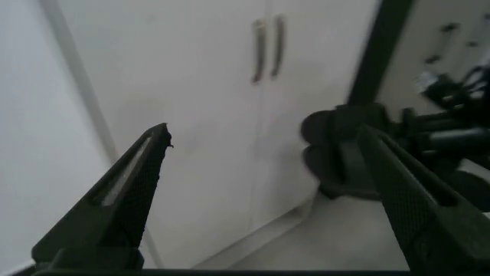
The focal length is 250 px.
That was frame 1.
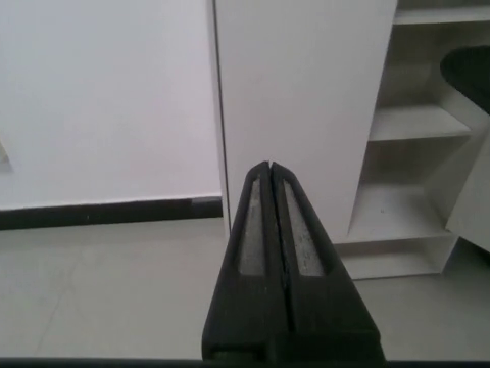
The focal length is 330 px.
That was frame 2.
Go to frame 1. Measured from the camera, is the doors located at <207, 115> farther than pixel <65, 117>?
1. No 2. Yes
2
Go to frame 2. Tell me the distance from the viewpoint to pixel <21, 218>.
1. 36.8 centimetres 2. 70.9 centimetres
2
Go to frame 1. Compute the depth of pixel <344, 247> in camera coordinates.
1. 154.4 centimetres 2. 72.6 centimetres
2
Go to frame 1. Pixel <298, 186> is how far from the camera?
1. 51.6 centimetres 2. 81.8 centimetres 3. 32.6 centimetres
1
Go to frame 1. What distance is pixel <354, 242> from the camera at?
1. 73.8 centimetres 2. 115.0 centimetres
1
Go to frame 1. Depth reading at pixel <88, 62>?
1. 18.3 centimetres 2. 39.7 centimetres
1
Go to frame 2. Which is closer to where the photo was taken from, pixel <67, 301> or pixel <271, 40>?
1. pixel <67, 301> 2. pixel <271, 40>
2
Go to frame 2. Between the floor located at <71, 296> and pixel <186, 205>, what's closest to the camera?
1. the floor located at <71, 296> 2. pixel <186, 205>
1
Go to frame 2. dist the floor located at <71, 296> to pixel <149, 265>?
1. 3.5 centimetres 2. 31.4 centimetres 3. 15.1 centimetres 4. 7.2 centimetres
3
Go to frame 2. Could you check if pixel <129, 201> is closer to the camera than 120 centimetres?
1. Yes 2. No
1
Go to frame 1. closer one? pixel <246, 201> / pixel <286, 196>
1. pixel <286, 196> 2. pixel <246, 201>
2
